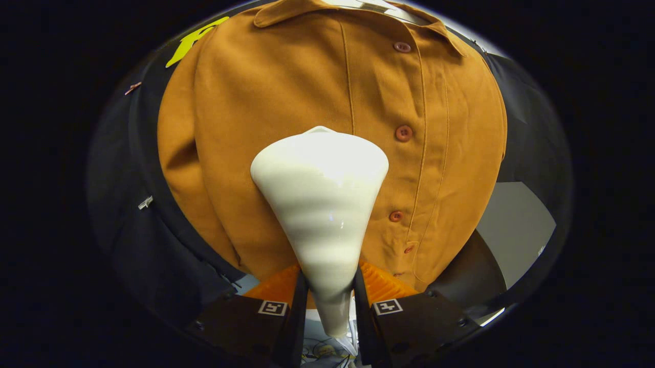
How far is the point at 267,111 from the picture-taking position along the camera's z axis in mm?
101

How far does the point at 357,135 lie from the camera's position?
0.12 metres

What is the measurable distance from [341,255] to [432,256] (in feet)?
0.69

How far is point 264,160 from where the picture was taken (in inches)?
4.34

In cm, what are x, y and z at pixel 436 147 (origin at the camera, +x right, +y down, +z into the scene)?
(9.8, -4.6, 13.0)

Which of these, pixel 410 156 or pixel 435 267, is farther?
pixel 435 267

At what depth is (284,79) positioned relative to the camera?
90 mm

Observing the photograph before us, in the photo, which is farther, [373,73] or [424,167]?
[424,167]

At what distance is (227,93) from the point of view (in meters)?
0.09

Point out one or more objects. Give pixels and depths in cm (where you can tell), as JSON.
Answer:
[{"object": "pale grey panel", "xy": [517, 230]}, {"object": "garment steamer", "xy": [321, 204], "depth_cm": 10.6}, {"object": "dark cloth wall", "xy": [123, 214]}, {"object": "shirt", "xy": [286, 102], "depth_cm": 10.0}]

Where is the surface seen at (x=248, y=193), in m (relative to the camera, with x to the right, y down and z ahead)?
(-0.069, 0.003, 0.127)

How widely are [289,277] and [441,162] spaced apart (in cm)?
17.9

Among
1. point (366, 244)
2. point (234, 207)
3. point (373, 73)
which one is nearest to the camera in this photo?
point (373, 73)

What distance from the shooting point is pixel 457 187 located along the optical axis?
0.517ft

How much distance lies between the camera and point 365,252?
0.616 ft

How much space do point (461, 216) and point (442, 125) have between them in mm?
149

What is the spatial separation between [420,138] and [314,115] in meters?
0.09

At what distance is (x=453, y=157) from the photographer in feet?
0.45
